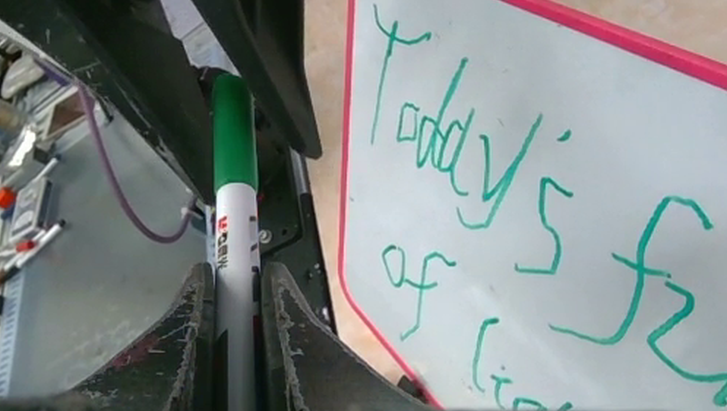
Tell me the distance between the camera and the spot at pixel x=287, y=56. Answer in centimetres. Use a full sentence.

Along the camera's viewing axis, the spot at pixel x=287, y=56 is 17.7 centimeters out.

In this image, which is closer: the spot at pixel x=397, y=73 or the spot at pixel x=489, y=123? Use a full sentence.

Between the spot at pixel x=397, y=73 and the spot at pixel x=489, y=123, the lens is nearest to the spot at pixel x=489, y=123.

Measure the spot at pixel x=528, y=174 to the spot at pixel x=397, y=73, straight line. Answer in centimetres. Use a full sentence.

The distance from the spot at pixel x=528, y=174 to the spot at pixel x=397, y=73 is 10.4 centimeters.

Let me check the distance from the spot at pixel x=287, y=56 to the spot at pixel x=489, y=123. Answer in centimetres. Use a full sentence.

Between the spot at pixel x=287, y=56 and the spot at pixel x=489, y=123, the distance is 15.9 centimeters.

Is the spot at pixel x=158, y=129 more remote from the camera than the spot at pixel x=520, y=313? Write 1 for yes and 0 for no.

0

